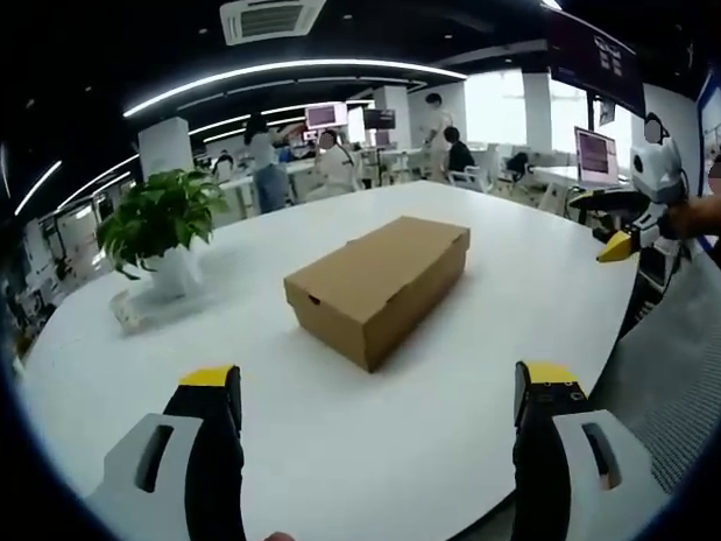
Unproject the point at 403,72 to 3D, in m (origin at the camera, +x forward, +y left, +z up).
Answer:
(4.571, -0.987, 4.840)

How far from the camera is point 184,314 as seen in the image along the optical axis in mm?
434

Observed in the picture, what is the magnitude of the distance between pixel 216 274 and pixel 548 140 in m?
5.523

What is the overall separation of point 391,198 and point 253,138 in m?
1.959

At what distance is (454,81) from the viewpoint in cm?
451.5

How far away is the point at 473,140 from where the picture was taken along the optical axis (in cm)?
479.6

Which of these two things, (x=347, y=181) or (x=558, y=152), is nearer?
(x=347, y=181)

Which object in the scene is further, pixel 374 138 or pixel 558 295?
pixel 374 138

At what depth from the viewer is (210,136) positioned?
5.027m

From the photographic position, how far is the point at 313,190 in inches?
116.76

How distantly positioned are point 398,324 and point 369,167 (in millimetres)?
4291

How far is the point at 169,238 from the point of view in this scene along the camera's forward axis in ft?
1.393

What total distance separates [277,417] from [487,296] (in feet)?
1.208

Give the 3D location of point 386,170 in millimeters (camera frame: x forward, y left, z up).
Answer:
(4227, -454, 1810)

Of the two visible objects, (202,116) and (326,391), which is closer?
(326,391)

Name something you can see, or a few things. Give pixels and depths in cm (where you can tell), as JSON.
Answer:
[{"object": "plain brown cardboard shoe box", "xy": [379, 288], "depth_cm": 29.3}, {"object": "round white desk", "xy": [343, 444], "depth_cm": 21.0}, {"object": "potted green plant", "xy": [157, 229]}]

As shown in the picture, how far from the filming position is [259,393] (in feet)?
0.895

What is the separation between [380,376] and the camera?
0.286m
